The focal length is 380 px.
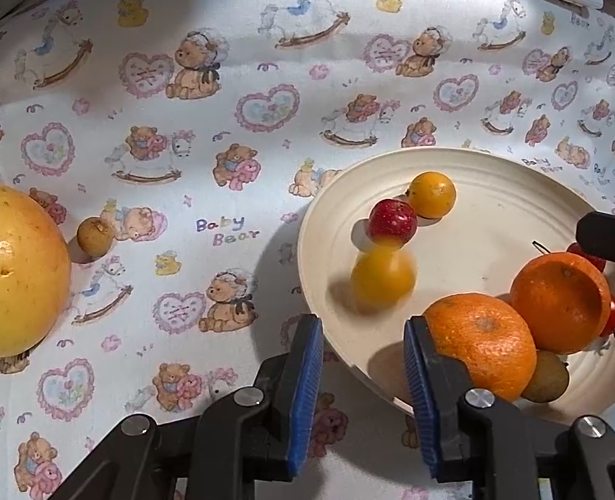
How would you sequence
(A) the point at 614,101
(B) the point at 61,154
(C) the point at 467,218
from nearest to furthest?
1. (B) the point at 61,154
2. (C) the point at 467,218
3. (A) the point at 614,101

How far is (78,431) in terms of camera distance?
13.3cm

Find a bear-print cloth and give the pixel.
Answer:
(237,112)

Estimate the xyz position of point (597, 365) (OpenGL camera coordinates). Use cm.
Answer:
(14.0, -6.0, -13.9)

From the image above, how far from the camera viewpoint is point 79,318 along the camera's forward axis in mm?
177

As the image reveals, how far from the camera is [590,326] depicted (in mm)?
122

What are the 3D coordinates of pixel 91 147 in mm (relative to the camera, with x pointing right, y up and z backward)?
(-122, 54, -181)

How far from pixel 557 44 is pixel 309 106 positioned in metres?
0.20

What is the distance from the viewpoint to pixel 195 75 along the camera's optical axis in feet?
0.57

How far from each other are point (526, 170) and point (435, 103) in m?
0.08

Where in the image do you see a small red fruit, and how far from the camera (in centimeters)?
(392, 221), 19.4 centimeters

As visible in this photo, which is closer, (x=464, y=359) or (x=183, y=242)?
(x=464, y=359)

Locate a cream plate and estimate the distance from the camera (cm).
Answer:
[515, 211], 22.3 cm

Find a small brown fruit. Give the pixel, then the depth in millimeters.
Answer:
[95, 236], 198 millimeters

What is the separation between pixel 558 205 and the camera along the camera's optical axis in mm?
212

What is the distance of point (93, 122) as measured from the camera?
17.1cm

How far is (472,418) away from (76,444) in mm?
160

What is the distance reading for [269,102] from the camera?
0.646 ft

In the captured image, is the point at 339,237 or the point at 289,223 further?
the point at 289,223

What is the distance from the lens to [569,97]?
0.26 metres

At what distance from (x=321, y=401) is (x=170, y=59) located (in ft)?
0.57
